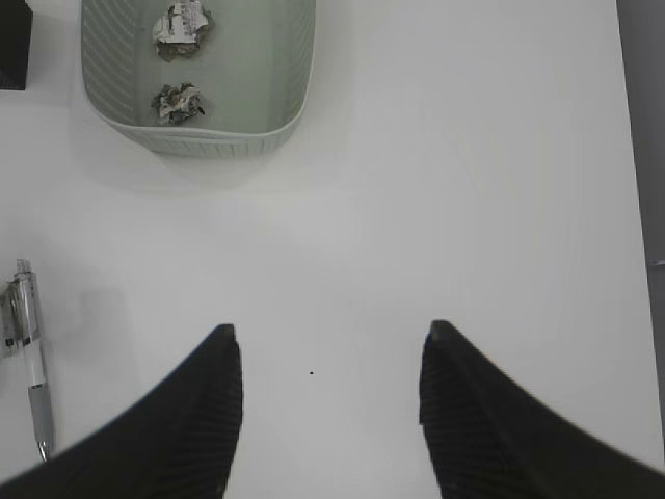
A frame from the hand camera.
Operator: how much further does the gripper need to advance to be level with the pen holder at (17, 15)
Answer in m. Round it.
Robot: Approx. 0.35 metres
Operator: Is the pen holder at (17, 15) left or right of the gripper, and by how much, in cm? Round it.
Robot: Left by 24 centimetres
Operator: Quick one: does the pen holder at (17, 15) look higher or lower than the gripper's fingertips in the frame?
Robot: Higher
